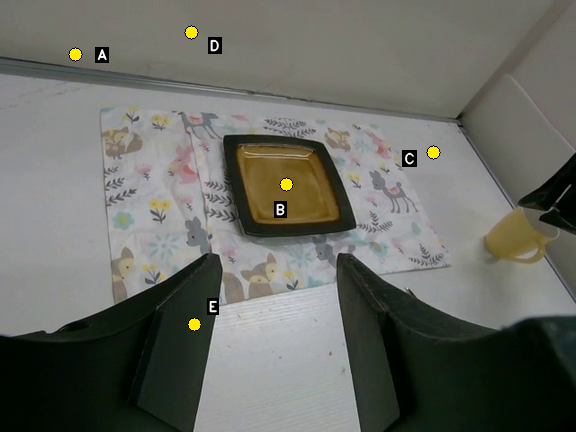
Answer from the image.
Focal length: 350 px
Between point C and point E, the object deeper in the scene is point C.
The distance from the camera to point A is 570mm.
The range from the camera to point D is 590mm.
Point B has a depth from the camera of 591mm.
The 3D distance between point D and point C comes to 569mm.
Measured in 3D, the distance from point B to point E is 490mm.
